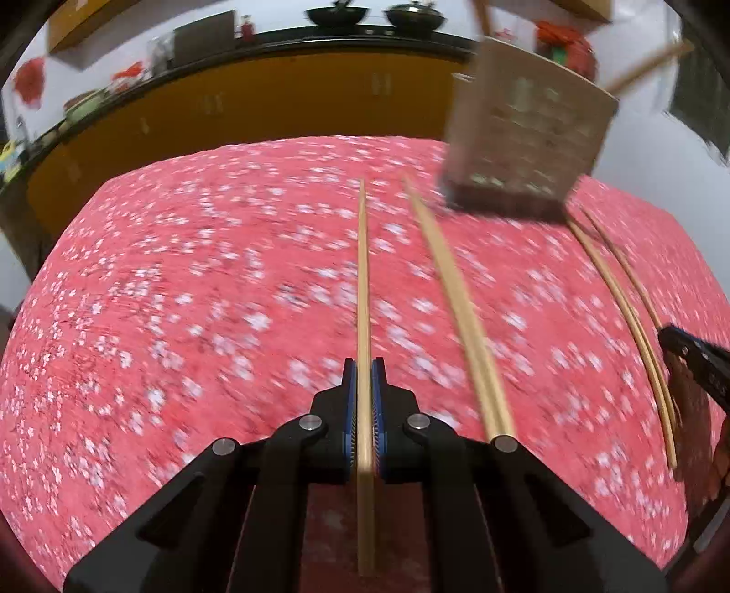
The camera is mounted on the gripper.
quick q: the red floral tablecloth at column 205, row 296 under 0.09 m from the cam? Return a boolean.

false

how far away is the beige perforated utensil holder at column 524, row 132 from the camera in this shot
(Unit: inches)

The camera is 6.2 in from the beige perforated utensil holder at column 524, row 132.

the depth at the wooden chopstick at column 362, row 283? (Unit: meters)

Its depth is about 0.157 m.

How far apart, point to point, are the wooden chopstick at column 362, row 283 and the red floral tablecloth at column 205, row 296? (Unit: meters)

Roughly 0.097 m.

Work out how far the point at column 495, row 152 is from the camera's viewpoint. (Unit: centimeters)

Approximately 17.5 cm.

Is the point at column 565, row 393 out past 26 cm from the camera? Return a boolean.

false

